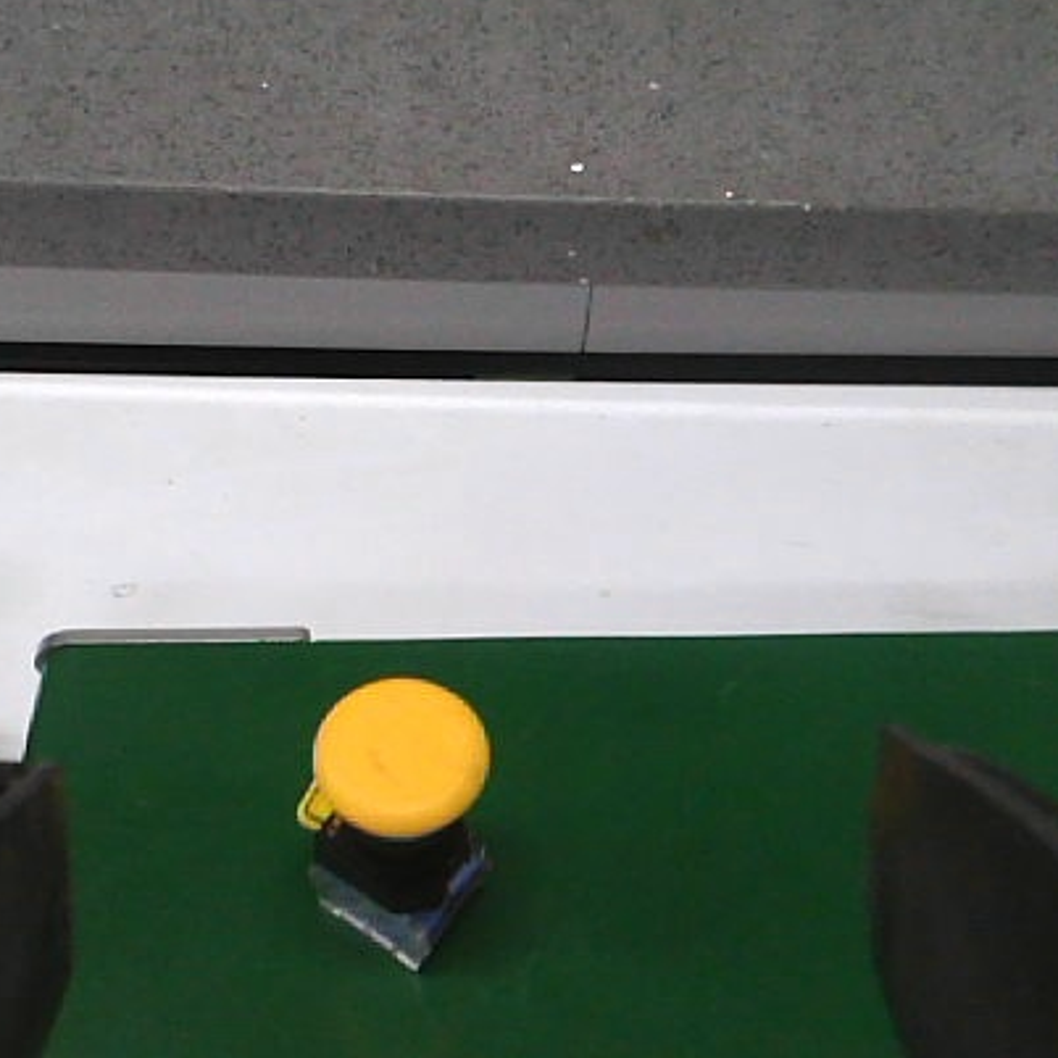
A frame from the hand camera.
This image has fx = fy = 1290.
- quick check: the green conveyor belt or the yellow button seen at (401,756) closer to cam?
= yellow button
